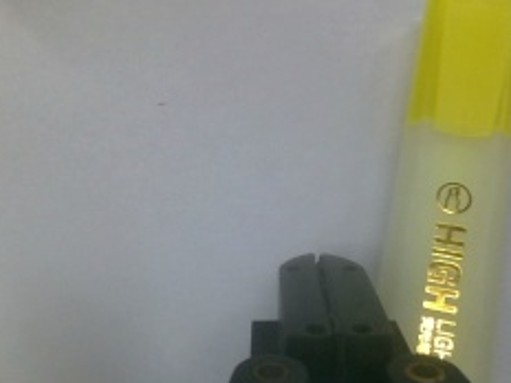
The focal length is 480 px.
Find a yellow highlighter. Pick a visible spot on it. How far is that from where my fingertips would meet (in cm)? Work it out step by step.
Where the fingertips would meet: pixel (312, 291), depth ≈ 11.2 cm
Yellow highlighter: pixel (441, 258), depth ≈ 11.3 cm
Ahead = object depth - fingertip depth = 11.3 - 11.2 = 0.1 cm
Right of the fingertips ≈ 3.1 cm
Down from the fingertips ≈ -0.8 cm
Total distance = √(ahead² + right² + down²) = √(0.1² + 3.1² + (-0.8)²) = 3.2 cm
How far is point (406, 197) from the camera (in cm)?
11.7
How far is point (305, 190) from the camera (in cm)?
12.1
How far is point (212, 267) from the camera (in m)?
0.118
